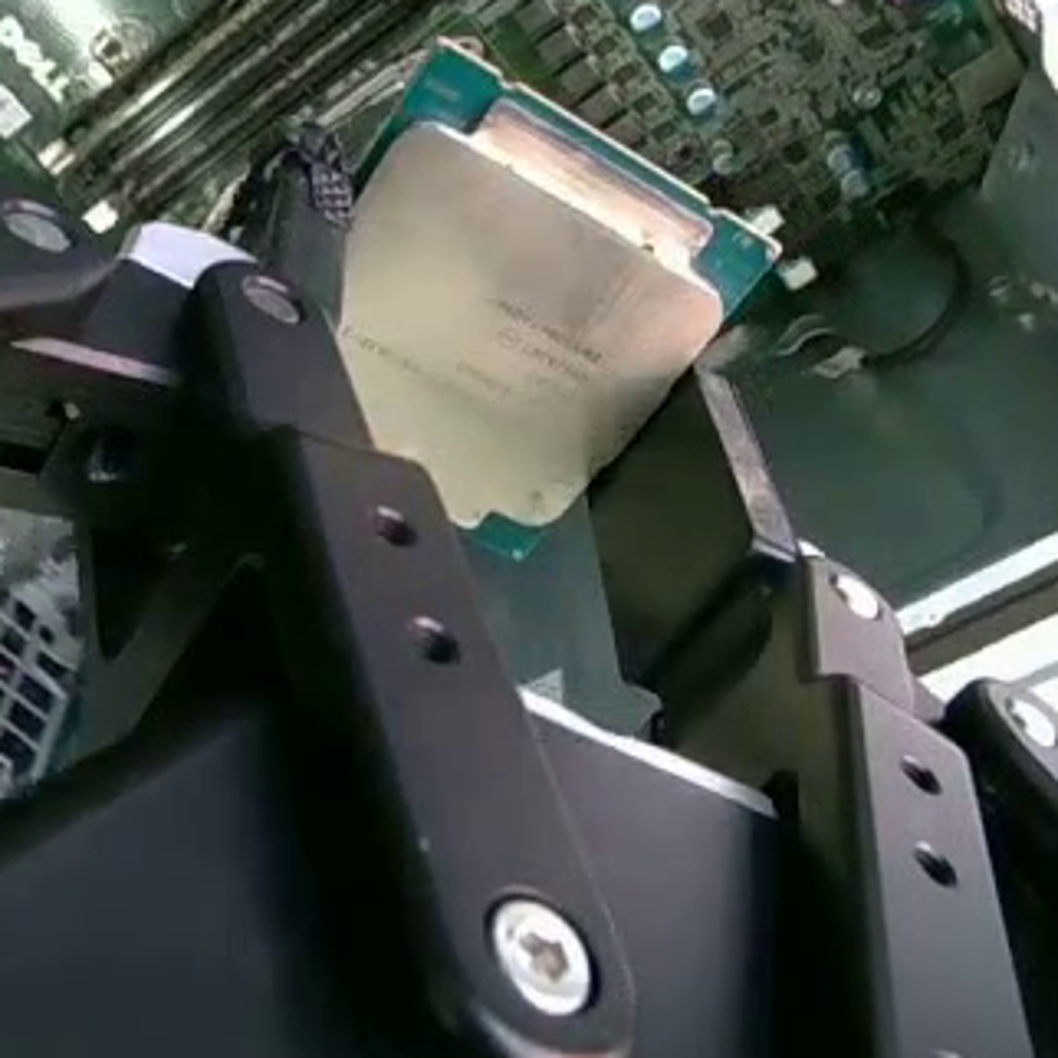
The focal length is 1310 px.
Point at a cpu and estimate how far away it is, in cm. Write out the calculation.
Pixel: (527, 317)
Edge pixels: (353, 204), (654, 410)
Span in the image = √((654 − 353)² + (410 − 204)²) = 365 px
Real span ≈ 4.4 cm
Depth = focal length × real span / span in the image = 1310 × 4.4 / 365 = 15.8 cm
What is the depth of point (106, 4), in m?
0.355
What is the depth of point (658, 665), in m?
0.138
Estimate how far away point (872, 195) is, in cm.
37.8
